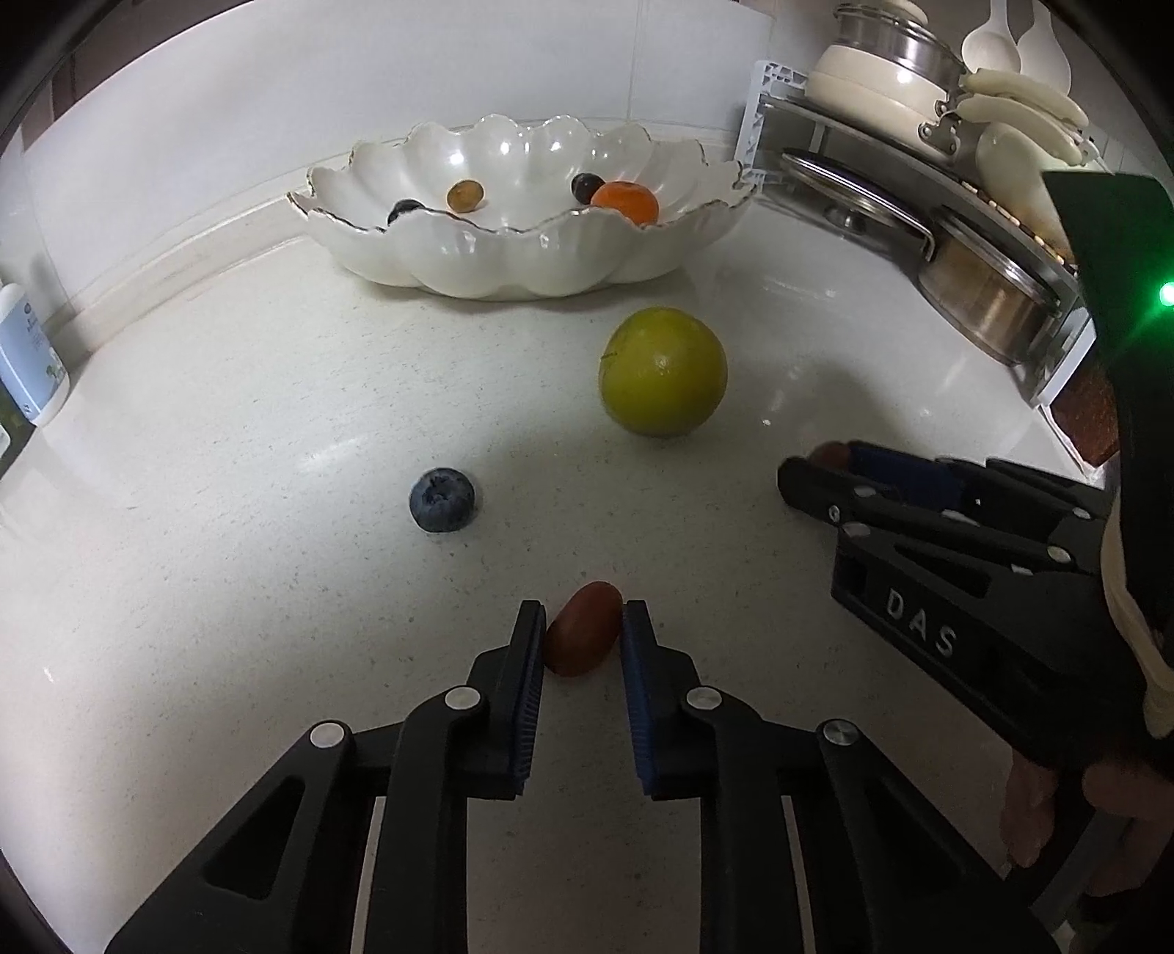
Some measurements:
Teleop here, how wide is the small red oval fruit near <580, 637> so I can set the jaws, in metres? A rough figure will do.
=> 0.02
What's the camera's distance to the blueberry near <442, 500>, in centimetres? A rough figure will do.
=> 14
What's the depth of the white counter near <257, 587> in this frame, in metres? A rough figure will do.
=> 0.13
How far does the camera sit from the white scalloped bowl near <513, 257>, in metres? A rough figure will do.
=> 0.17
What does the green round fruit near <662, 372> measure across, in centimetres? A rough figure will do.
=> 5
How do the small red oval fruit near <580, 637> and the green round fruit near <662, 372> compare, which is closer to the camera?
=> small red oval fruit
